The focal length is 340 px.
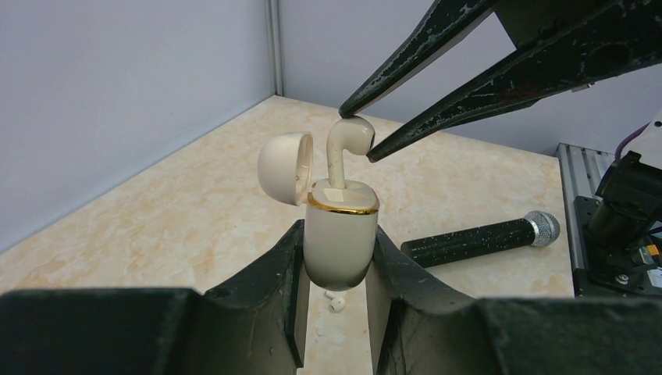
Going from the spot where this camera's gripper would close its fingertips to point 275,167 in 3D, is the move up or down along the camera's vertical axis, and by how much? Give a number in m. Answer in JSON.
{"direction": "up", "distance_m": 0.025}

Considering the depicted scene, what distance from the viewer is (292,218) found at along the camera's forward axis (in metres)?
0.527

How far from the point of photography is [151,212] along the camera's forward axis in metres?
0.527

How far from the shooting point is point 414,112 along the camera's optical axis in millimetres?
845

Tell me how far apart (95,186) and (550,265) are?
727mm

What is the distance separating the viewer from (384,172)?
638mm

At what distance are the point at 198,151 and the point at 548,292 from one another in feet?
2.092

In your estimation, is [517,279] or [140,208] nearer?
[517,279]

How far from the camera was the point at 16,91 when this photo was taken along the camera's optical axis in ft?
1.469

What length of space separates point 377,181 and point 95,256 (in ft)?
1.453

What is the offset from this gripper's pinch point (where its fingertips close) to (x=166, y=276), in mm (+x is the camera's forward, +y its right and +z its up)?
(279, -217, -95)

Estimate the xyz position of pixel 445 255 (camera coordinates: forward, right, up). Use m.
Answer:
(0.439, 0.142, -0.088)

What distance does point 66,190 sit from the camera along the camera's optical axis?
535 millimetres

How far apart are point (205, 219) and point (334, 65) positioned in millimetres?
552

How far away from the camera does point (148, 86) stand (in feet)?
2.032

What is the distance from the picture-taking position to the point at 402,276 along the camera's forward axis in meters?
0.086

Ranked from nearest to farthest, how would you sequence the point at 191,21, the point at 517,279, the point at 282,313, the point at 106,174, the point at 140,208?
the point at 282,313 → the point at 517,279 → the point at 140,208 → the point at 106,174 → the point at 191,21

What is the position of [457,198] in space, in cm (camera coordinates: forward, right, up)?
(57.7, 20.7, -1.9)

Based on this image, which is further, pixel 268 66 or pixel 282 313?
pixel 268 66

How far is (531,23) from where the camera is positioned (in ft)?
0.398

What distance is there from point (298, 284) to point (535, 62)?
92mm

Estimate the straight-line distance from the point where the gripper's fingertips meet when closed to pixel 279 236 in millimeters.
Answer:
358

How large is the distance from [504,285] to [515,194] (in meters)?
0.218

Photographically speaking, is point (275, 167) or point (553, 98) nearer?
point (275, 167)

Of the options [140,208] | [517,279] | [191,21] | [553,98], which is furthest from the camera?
[553,98]

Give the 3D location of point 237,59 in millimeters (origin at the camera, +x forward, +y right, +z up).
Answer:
(811, -238, 308)

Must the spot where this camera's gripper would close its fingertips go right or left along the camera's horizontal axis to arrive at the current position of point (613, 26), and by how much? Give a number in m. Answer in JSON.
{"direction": "right", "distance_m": 0.069}
